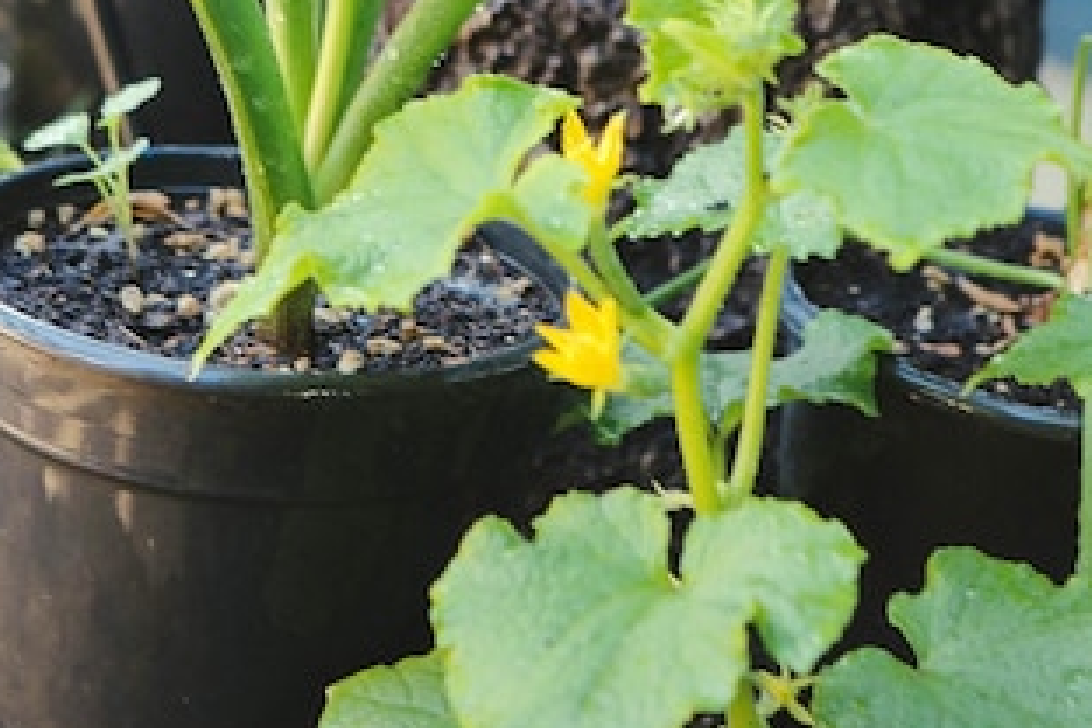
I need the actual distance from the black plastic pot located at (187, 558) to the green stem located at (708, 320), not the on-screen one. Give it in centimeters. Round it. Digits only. 18
